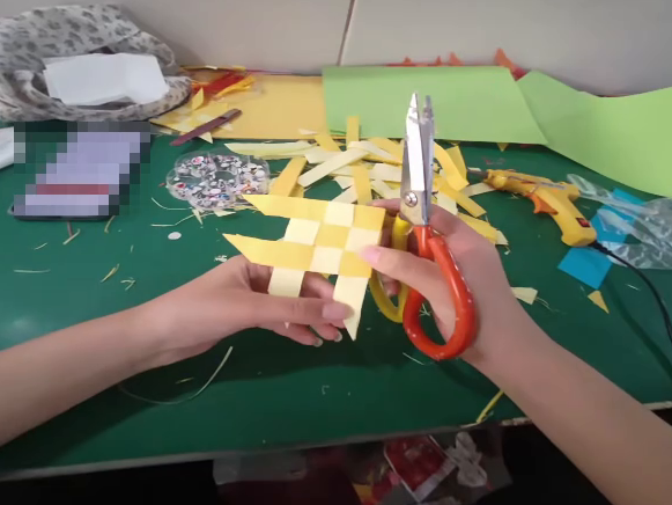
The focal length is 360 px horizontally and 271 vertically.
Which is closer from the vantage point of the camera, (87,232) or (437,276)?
(437,276)

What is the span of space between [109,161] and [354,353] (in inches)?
12.84

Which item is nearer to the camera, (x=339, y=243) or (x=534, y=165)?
(x=339, y=243)

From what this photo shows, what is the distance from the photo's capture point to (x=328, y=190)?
37.5 cm

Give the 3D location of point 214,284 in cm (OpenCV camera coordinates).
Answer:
(-7.2, 2.4, 22.7)

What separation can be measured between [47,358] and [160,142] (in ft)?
1.007

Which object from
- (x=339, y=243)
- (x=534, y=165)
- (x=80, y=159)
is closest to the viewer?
(x=339, y=243)

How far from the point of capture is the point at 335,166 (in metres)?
0.385

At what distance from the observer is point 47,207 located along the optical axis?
314 millimetres

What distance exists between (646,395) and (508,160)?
0.317 m

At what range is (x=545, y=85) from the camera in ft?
1.663

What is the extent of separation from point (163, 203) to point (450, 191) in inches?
11.65

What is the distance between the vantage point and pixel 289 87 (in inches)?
18.81

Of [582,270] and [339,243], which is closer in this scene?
[339,243]

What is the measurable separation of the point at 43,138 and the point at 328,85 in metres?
0.370

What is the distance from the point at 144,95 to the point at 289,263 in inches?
13.73

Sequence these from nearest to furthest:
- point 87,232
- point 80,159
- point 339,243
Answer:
1. point 339,243
2. point 87,232
3. point 80,159

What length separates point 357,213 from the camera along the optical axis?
22.6 centimetres

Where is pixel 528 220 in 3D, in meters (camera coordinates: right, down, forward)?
(0.205, -0.046, 0.391)

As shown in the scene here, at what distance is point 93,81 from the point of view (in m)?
0.358

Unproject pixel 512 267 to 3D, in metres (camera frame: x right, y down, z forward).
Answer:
(0.164, 0.016, 0.353)

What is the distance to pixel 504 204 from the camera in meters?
0.400

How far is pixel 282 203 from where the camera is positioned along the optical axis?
23.4 centimetres
